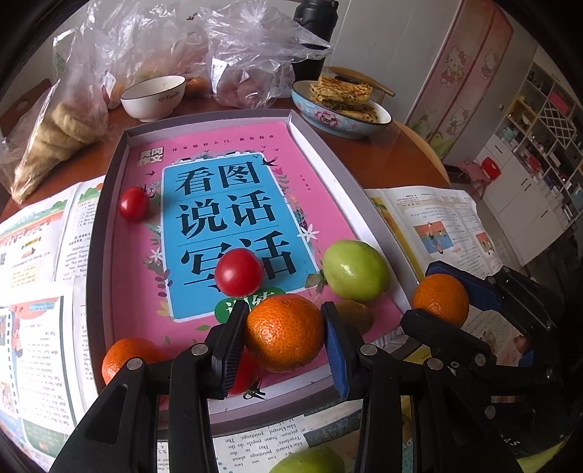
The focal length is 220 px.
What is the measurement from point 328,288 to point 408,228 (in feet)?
0.474

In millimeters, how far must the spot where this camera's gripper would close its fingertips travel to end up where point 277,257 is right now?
52

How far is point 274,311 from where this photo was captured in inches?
3.75

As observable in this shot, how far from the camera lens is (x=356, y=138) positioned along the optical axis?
32.9 centimetres

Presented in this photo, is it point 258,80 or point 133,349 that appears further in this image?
point 258,80

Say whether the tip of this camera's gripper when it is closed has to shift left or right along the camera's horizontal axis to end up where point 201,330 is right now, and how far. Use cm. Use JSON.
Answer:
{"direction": "left", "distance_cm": 5.6}

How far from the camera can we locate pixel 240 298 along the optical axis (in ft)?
0.493

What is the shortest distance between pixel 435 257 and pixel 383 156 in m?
0.192

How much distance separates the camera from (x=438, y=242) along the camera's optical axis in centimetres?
24.0

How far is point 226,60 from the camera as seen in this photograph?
244 mm

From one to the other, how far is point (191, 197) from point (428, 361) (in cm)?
20.9

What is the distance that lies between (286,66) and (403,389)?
42.6cm

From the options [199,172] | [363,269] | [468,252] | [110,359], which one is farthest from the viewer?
[468,252]

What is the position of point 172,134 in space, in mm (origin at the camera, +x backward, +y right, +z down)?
(-229, -144, -144)

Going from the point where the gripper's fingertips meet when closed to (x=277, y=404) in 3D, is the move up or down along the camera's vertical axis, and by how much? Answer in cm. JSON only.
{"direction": "down", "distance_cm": 6.3}

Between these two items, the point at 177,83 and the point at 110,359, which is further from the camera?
the point at 177,83

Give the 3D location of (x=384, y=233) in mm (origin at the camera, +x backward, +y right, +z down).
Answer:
(-174, 81, -13)

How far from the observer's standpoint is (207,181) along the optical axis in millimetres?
204

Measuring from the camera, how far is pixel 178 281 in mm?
148

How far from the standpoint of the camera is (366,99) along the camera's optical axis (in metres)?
0.294

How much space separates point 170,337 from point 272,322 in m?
0.082

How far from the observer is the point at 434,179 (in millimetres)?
337

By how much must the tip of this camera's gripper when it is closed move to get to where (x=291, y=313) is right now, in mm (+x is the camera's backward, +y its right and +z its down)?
(36, 2, -7)

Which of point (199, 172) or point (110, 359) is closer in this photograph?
point (110, 359)

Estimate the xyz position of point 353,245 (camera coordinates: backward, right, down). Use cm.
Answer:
(-14.6, 4.4, -0.2)

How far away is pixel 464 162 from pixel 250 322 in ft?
9.627

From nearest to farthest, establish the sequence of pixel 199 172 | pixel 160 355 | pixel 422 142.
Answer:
pixel 160 355, pixel 199 172, pixel 422 142
